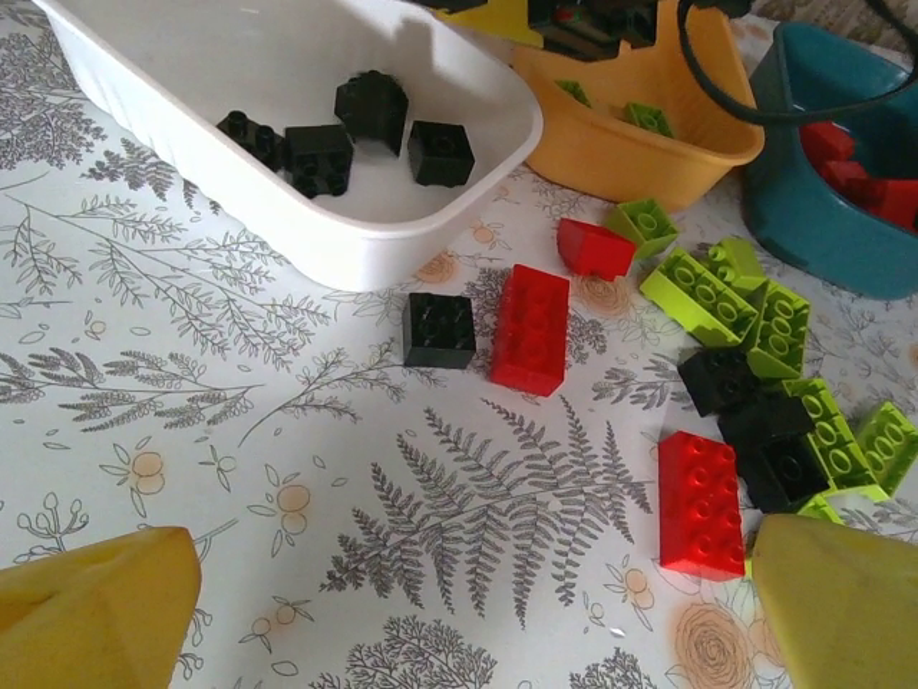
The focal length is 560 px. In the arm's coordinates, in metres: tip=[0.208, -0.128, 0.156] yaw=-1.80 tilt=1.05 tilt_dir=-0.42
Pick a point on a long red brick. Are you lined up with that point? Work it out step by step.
Long red brick: pixel (530, 327)
Going straight down, the gripper lands at: (358, 635)
Offset right in the picture ≈ 0.069 m
Offset up in the picture ≈ 0.137 m
Picture right, in the arm's axes = (cos(yaw), sin(yaw)) = (cos(-1.80), sin(-1.80)) = (-0.227, -0.974)
Picture up, in the arm's axes = (-sin(yaw), cos(yaw)) = (0.974, -0.227)
Move = offset right * picture right + offset up * picture up = 0.069 * (-0.227, -0.974) + 0.137 * (0.974, -0.227) = (0.118, -0.098) m
Goal = tip + move = (0.208, -0.128) + (0.118, -0.098) = (0.326, -0.226) m
Length of the move = sqrt(0.118^2 + (-0.098)^2) = 0.153 m
Lined up (within 0.02 m)? 0.153 >= 0.02, so no
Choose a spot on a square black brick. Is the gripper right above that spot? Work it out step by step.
Square black brick: pixel (438, 327)
Going straight down, the gripper lands at: (358, 635)
Offset right in the picture ≈ 0.022 m
Offset up in the picture ≈ 0.128 m
Picture right, in the arm's axes = (cos(yaw), sin(yaw)) = (cos(-1.80), sin(-1.80)) = (-0.227, -0.974)
Picture up, in the arm's axes = (-sin(yaw), cos(yaw)) = (0.974, -0.227)
Move = offset right * picture right + offset up * picture up = 0.022 * (-0.227, -0.974) + 0.128 * (0.974, -0.227) = (0.120, -0.050) m
Goal = tip + move = (0.208, -0.128) + (0.120, -0.050) = (0.328, -0.178) m
Length of the move = sqrt(0.120^2 + (-0.050)^2) = 0.130 m
Lined up (within 0.02 m)? 0.130 >= 0.02, so no
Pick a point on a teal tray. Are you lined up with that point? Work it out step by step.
Teal tray: pixel (803, 216)
Going straight down, the gripper lands at: (358, 635)
Offset right in the picture ≈ 0.261 m
Offset up in the picture ≈ 0.245 m
Picture right, in the arm's axes = (cos(yaw), sin(yaw)) = (cos(-1.80), sin(-1.80)) = (-0.227, -0.974)
Picture up, in the arm's axes = (-sin(yaw), cos(yaw)) = (0.974, -0.227)
Move = offset right * picture right + offset up * picture up = 0.261 * (-0.227, -0.974) + 0.245 * (0.974, -0.227) = (0.179, -0.310) m
Goal = tip + move = (0.208, -0.128) + (0.179, -0.310) = (0.387, -0.438) m
Length of the move = sqrt(0.179^2 + (-0.310)^2) = 0.358 m
Lined up (within 0.02 m)? 0.358 >= 0.02, so no
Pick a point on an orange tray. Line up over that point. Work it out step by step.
Orange tray: pixel (646, 137)
Going straight down, the gripper lands at: (358, 635)
Offset right in the picture ≈ 0.129 m
Offset up in the picture ≈ 0.248 m
Picture right, in the arm's axes = (cos(yaw), sin(yaw)) = (cos(-1.80), sin(-1.80)) = (-0.227, -0.974)
Picture up, in the arm's axes = (-sin(yaw), cos(yaw)) = (0.974, -0.227)
Move = offset right * picture right + offset up * picture up = 0.129 * (-0.227, -0.974) + 0.248 * (0.974, -0.227) = (0.212, -0.182) m
Goal = tip + move = (0.208, -0.128) + (0.212, -0.182) = (0.420, -0.310) m
Length of the move = sqrt(0.212^2 + (-0.182)^2) = 0.279 m
Lined up to begin with (within 0.02 m)? 0.279 >= 0.02, so no
